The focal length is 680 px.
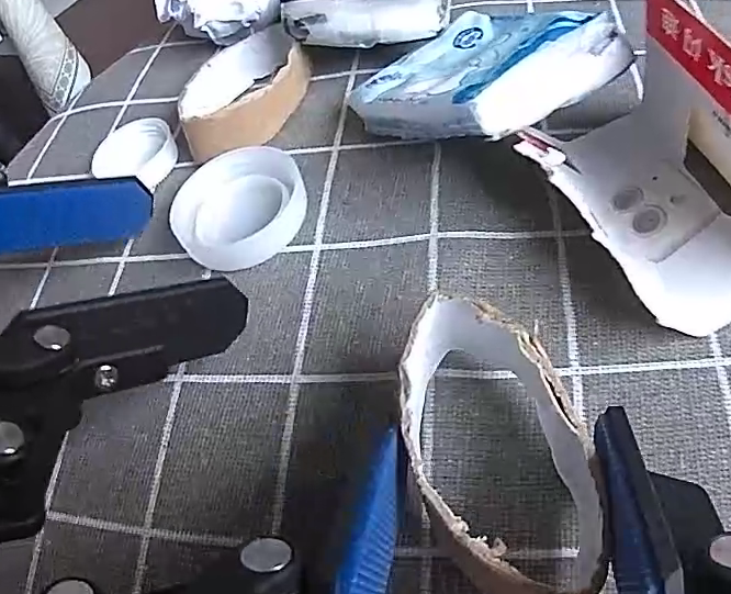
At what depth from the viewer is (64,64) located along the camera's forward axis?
0.654 m

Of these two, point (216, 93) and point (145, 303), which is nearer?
point (145, 303)

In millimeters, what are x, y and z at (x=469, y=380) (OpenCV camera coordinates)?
(23, 18, 147)

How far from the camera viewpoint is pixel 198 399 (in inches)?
6.40

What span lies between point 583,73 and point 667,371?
74 millimetres

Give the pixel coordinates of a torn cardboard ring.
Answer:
(502, 593)

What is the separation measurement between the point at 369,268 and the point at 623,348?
0.223 ft

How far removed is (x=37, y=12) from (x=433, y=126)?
0.633 meters

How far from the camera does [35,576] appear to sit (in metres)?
0.142

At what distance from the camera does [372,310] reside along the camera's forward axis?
0.545ft

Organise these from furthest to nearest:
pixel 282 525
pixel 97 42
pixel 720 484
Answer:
pixel 97 42
pixel 282 525
pixel 720 484

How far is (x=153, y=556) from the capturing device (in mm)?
140

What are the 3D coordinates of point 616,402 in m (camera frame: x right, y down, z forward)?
(0.052, 0.023, 0.135)

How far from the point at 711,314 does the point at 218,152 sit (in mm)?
154

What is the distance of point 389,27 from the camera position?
0.677 feet

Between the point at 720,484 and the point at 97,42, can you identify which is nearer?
the point at 720,484

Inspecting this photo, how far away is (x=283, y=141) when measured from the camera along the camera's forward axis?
0.217 meters

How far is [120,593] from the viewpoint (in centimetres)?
13.6
